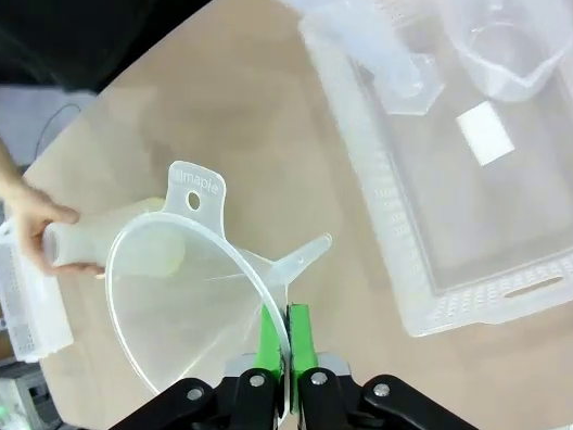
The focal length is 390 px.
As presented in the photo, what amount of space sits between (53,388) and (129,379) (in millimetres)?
375

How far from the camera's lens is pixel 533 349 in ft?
0.992

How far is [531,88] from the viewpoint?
0.956 ft

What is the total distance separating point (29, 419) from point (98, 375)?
1.166 meters

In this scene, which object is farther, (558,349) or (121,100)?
(121,100)

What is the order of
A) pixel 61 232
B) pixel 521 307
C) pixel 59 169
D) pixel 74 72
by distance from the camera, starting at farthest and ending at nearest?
pixel 59 169
pixel 74 72
pixel 61 232
pixel 521 307

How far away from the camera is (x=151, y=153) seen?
530mm

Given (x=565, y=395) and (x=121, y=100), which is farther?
(x=121, y=100)

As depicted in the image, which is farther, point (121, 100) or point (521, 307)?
point (121, 100)

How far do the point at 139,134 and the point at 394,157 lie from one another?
368 millimetres

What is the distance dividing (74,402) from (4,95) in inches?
125.73

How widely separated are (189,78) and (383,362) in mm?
416

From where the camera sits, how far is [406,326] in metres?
0.293

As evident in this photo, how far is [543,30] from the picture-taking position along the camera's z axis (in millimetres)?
279

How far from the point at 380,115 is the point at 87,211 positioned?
0.510 m

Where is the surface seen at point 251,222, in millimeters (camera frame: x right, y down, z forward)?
(-41, 8, 452)

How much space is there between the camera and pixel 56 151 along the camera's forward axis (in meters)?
0.669

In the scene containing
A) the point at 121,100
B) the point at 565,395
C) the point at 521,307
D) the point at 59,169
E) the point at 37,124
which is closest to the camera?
the point at 521,307

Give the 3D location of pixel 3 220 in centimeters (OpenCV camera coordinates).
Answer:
(-241.0, 2.9, 275.9)

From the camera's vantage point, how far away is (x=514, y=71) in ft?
0.982

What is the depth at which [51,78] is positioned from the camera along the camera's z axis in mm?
502

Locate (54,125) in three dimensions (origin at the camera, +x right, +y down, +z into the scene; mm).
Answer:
(-1508, -601, 2226)

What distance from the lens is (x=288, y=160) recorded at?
0.423 meters
